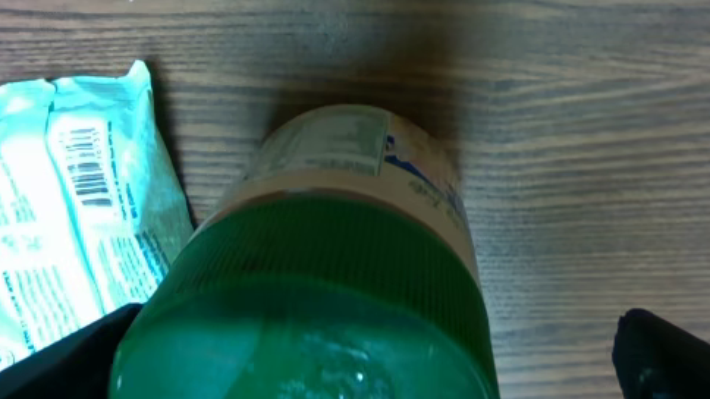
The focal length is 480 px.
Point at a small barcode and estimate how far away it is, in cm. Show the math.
Position in the image: (79, 141)
Endpoints: (78, 130), (93, 206)
Apparent size = √((93 - 78)² + (206 - 130)²) = 77 px
Actual size ≈ 2.3 cm
Depth = focal length · actual size / apparent size = 480 · 2.3 / 77 = 14.3 cm
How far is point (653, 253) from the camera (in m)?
0.159
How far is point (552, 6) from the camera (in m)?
0.130
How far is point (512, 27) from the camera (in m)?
0.133
